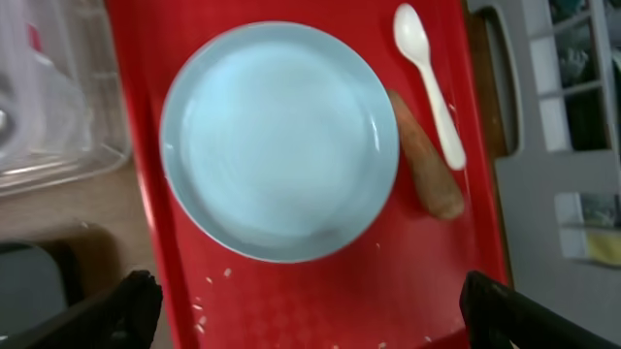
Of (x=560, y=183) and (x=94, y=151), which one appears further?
(x=560, y=183)

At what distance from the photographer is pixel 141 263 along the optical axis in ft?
0.77

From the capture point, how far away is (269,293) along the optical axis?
0.26 metres

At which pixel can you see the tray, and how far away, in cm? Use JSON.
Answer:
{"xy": [389, 301], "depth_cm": 28.7}

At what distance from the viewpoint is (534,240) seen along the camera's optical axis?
30.2 cm

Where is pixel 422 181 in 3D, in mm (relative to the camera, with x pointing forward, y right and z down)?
(275, 97, 6)

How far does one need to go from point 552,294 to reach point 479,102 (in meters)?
0.20

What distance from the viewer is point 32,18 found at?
0.15 meters

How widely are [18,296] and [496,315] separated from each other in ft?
0.93

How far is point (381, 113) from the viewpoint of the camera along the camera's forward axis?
270 millimetres

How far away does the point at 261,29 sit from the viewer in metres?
0.25

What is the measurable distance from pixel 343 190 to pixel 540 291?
223 mm

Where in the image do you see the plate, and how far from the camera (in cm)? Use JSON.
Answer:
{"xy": [279, 141], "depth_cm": 26.0}

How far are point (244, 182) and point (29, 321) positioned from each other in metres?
0.17

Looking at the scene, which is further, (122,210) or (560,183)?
(560,183)

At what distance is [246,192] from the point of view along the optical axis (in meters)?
0.25

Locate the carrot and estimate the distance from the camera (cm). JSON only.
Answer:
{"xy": [425, 159], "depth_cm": 27.2}

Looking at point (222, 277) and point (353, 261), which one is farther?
point (353, 261)

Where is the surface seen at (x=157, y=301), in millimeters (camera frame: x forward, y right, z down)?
(95, -47, 39)

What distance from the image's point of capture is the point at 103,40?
0.22 meters
